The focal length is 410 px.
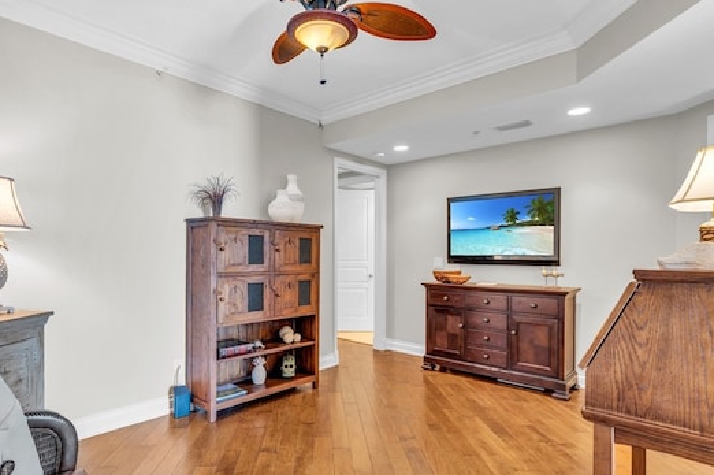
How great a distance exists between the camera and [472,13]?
2.59m

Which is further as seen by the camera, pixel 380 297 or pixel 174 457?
pixel 380 297

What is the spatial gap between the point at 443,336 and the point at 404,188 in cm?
192

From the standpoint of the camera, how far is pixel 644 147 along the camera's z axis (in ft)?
11.9

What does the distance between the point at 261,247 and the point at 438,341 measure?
2.13 meters

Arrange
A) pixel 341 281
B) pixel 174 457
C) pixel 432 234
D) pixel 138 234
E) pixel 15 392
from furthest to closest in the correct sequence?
pixel 341 281
pixel 432 234
pixel 138 234
pixel 174 457
pixel 15 392

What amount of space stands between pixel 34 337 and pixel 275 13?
2329mm

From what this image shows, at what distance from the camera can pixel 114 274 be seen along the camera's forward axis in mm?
2832

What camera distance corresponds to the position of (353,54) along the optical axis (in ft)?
10.1

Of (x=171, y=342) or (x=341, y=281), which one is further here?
(x=341, y=281)

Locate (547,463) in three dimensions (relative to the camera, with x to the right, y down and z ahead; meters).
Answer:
(1.11, 1.31, 2.38)

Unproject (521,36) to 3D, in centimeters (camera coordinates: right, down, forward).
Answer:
(112, -137, 288)

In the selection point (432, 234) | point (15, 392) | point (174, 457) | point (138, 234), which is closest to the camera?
point (15, 392)

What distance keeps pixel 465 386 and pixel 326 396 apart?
4.25 ft

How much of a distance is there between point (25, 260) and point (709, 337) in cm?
320

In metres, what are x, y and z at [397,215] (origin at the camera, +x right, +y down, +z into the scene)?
(0.51, -0.27, 5.26)

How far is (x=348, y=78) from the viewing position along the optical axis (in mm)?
3502

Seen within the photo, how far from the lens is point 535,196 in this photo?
4.14 m

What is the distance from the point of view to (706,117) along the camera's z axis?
320 centimetres

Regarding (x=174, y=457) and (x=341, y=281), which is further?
(x=341, y=281)

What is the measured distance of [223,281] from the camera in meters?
3.06

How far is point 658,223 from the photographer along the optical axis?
3.53 m

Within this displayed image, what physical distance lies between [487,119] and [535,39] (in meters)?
0.77
